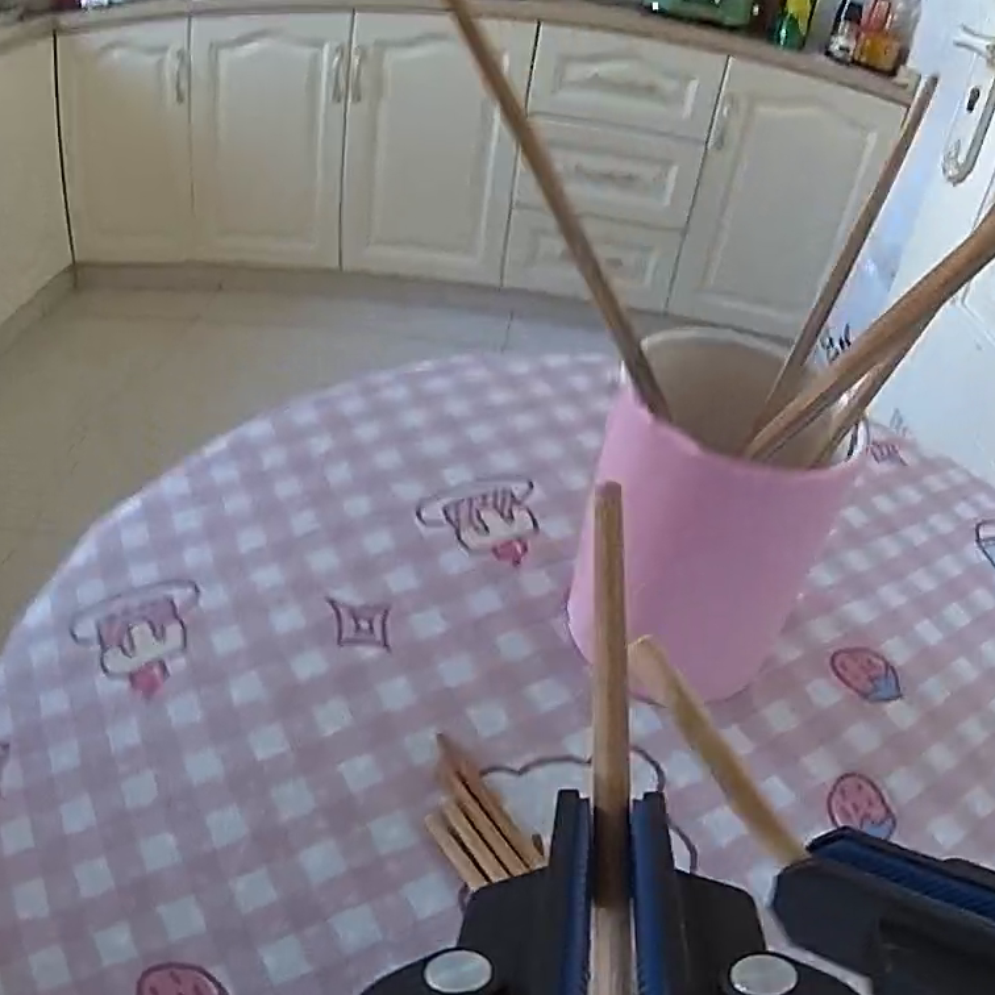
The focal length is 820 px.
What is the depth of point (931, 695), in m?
0.318
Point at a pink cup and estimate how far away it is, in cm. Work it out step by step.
Position in the image: (725, 536)
Endpoints: (599, 456), (813, 561)
Apparent span = sqrt((813 - 599)^2 + (561 - 456)^2) = 238 px
True span ≈ 7.4 cm
Distance from the camera = focal length * true span / apparent span = 820 * 7.4 / 238 = 25.5 cm
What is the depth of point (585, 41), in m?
1.382
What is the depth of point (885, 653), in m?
0.331
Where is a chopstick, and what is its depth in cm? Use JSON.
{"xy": [638, 382], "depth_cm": 21.8}
